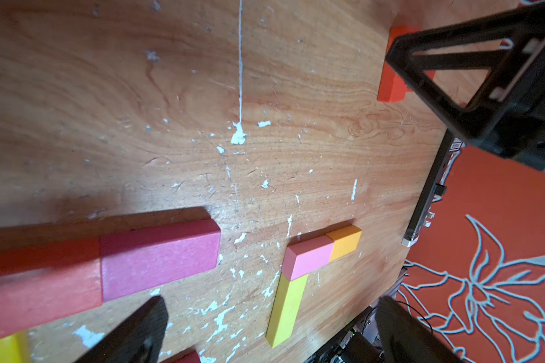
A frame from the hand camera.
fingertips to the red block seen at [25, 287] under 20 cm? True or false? True.
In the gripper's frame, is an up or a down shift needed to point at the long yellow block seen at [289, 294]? Down.
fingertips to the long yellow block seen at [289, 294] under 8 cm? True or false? False.
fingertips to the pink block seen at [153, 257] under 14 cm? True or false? True.
